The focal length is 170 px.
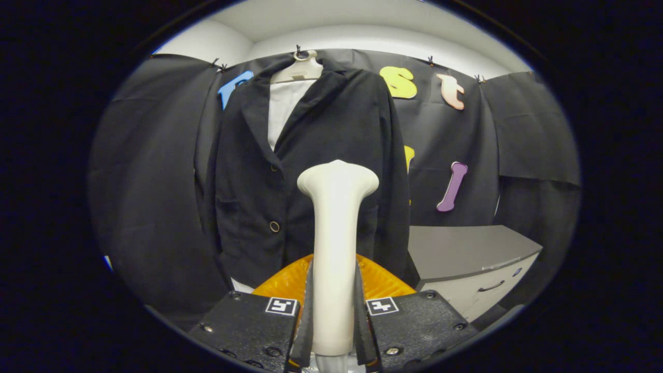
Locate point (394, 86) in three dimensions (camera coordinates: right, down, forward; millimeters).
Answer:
(292, -586, 639)

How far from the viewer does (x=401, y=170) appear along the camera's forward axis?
330mm

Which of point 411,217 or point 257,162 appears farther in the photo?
point 411,217

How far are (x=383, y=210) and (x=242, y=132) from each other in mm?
333

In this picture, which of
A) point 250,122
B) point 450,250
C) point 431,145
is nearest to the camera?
point 250,122

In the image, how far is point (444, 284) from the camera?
22.4cm

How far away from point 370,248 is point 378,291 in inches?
8.38

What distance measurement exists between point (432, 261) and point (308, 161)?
355 millimetres

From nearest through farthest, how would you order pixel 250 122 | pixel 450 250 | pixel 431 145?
1. pixel 250 122
2. pixel 450 250
3. pixel 431 145

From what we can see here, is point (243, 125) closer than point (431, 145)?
Yes

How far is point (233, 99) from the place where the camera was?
29.2 cm

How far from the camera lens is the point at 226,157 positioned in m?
0.292

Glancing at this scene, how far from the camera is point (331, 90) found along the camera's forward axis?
27.4 centimetres

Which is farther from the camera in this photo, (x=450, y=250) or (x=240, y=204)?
(x=450, y=250)

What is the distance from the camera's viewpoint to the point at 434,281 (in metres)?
0.227

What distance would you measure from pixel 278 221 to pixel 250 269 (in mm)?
151

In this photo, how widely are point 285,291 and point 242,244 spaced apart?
266 millimetres

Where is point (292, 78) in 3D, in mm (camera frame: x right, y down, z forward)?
(-103, -300, 299)

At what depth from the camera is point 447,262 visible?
10.80 inches

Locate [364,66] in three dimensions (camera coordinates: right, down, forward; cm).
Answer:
(15.1, -74.5, 63.3)

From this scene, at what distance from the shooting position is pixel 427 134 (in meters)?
0.676

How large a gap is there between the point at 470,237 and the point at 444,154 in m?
0.505

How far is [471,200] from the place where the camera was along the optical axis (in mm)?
733
